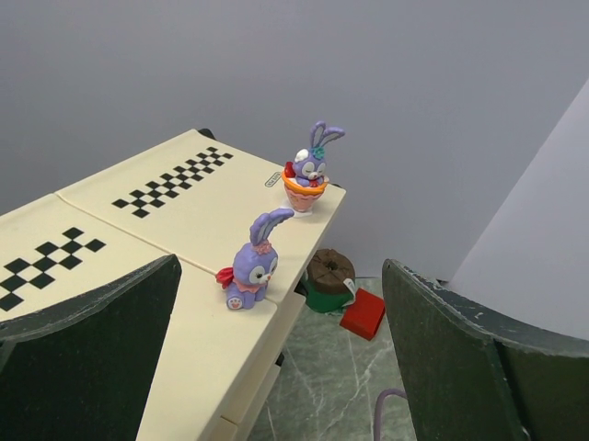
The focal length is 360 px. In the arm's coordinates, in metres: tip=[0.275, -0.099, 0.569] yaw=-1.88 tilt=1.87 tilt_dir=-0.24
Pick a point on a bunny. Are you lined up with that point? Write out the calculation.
Bunny: at (244, 280)
Spot straight below the gripper: (232, 419)
Error right in the image ≈ -0.010 m (measured parallel to the ground, though from here the point appears right of the landing spot)
Error up in the image ≈ 0.081 m
Image right, in the arm's axes = (cos(yaw), sin(yaw)) = (cos(-1.88), sin(-1.88)) = (-0.304, -0.953)
Image up, in the arm's axes = (-sin(yaw), cos(yaw)) = (0.953, -0.304)
Move = error right × image right + error up × image up = -0.010 × (-0.304, -0.953) + 0.081 × (0.953, -0.304) = (0.080, -0.015) m
Goal = tip + move = (0.275, -0.099) + (0.080, -0.015) = (0.355, -0.114) m
Distance to move = √(0.080² + (-0.015)²) = 0.081 m
Lined up (within 0.02 m)? 0.081 ≥ 0.02, so no
